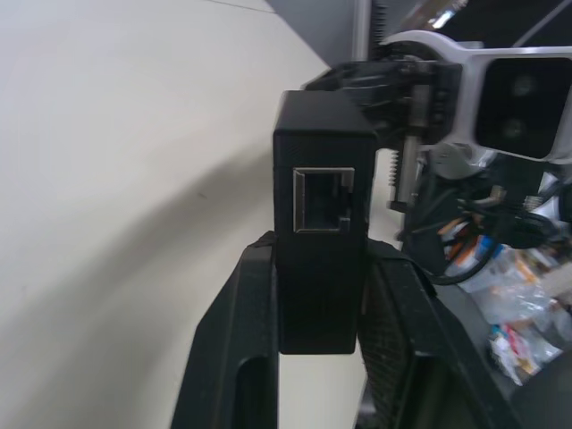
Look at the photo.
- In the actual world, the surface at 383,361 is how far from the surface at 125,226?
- 15.9 cm
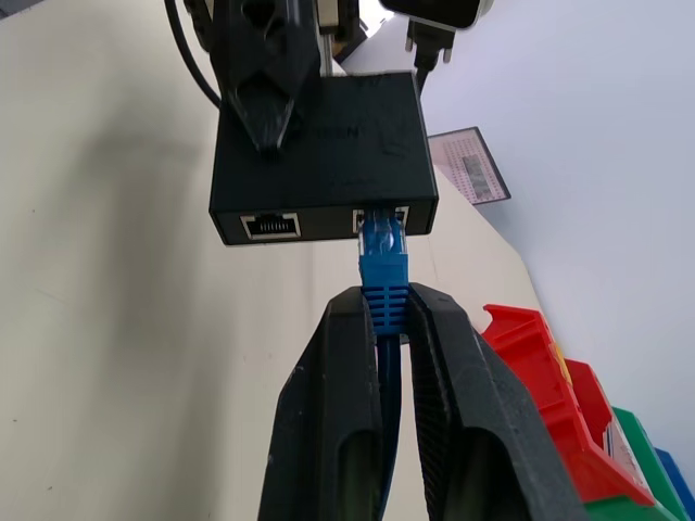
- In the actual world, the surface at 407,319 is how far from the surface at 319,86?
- 7.8 cm
